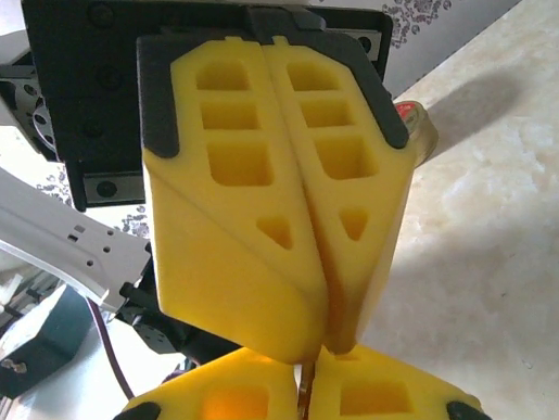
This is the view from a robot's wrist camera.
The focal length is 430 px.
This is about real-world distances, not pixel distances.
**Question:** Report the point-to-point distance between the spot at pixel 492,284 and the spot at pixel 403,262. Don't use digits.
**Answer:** Nine centimetres

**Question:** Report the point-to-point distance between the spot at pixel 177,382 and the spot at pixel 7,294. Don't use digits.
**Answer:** One hundred thirty centimetres

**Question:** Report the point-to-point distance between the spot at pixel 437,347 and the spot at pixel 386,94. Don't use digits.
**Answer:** Twenty-nine centimetres

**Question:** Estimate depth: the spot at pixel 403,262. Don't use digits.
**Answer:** Forty-one centimetres

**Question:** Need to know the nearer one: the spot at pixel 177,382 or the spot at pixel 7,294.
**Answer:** The spot at pixel 177,382

